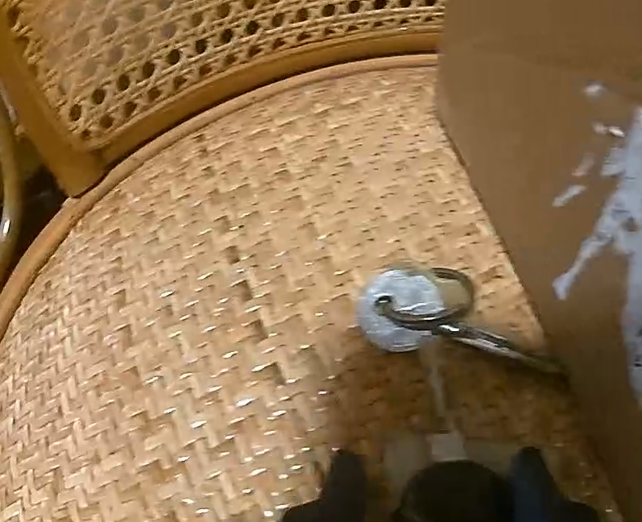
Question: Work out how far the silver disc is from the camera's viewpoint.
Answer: about 15.1 centimetres

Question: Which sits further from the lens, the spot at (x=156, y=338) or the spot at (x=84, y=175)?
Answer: the spot at (x=84, y=175)

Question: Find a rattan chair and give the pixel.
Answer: (x=162, y=374)

